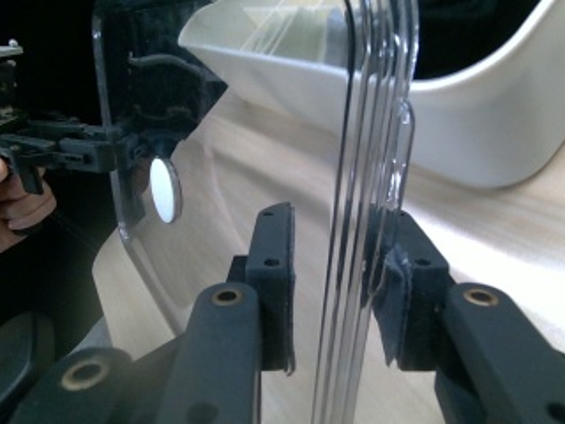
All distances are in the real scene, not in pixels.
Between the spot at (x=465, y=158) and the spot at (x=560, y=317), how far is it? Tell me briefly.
roughly 2.7 inches
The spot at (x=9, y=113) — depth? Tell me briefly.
It's about 13.2 inches away.
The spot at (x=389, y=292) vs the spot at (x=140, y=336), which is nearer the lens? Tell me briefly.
That would be the spot at (x=389, y=292).
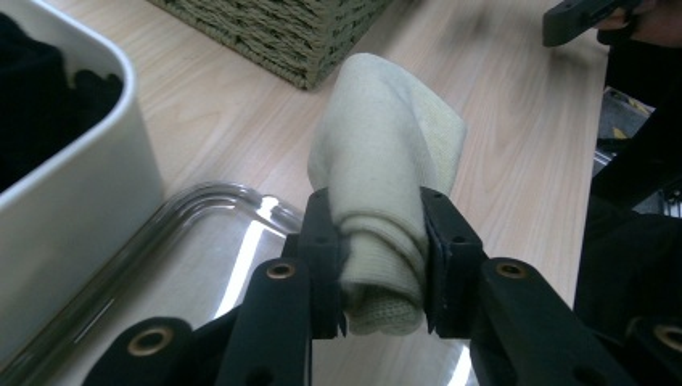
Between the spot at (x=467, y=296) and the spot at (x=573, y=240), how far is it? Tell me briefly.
roughly 7.7 inches
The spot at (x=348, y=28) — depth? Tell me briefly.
It's about 8.9 inches away.
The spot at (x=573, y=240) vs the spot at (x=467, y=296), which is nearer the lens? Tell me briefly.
That would be the spot at (x=467, y=296).
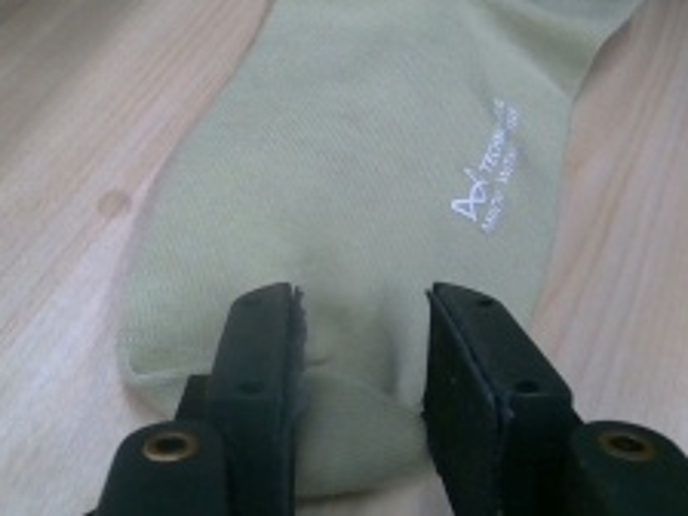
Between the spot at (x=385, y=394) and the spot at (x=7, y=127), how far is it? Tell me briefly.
roughly 3.5 inches
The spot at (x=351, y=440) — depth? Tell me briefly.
It's about 3.6 inches away.
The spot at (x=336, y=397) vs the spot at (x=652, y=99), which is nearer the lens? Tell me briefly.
That would be the spot at (x=336, y=397).
